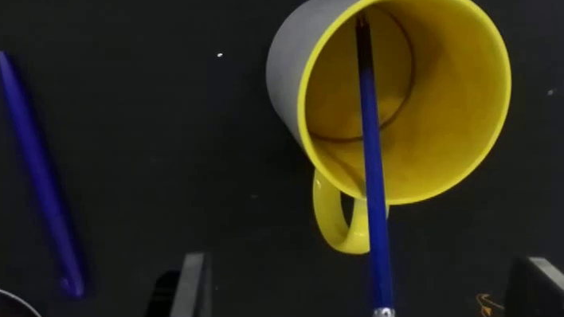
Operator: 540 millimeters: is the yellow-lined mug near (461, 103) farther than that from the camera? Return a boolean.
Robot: False
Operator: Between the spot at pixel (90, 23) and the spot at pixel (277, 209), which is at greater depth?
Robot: The spot at pixel (277, 209).
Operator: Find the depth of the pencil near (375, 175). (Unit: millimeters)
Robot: Around 217 millimeters.
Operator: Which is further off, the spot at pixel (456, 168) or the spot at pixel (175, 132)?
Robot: The spot at pixel (175, 132).
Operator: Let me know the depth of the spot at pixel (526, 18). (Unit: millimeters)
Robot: Around 308 millimeters.
